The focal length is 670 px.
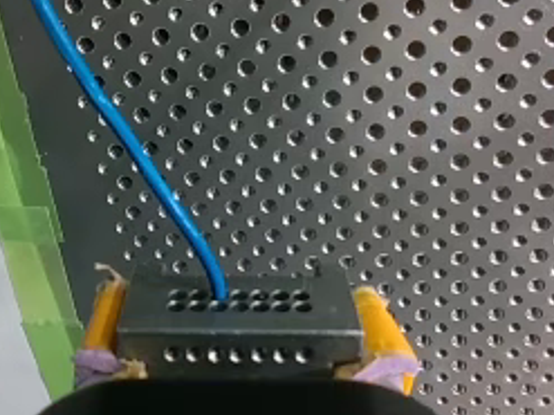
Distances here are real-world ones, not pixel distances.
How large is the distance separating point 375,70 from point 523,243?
12.7cm

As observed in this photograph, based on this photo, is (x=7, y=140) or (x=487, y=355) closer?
(x=7, y=140)

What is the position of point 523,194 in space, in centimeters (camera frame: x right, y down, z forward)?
(12.5, -0.7, 35.4)

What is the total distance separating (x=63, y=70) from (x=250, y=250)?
0.470 ft

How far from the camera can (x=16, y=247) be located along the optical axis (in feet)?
1.351

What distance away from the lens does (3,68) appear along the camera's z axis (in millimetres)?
348

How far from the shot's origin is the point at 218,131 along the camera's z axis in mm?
354

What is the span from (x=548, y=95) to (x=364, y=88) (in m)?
0.084

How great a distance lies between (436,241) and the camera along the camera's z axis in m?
0.379

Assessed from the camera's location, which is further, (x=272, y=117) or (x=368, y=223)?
(x=368, y=223)

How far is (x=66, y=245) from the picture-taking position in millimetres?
407

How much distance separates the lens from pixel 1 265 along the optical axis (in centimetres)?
42.3

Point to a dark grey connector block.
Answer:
(236, 321)

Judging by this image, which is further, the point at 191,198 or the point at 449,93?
the point at 191,198

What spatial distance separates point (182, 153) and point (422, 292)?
0.159 m

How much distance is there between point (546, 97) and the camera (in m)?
0.326

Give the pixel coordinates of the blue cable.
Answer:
(119, 124)

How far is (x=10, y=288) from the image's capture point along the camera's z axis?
1.417 ft

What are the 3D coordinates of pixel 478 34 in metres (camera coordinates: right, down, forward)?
(0.091, -0.078, 0.314)
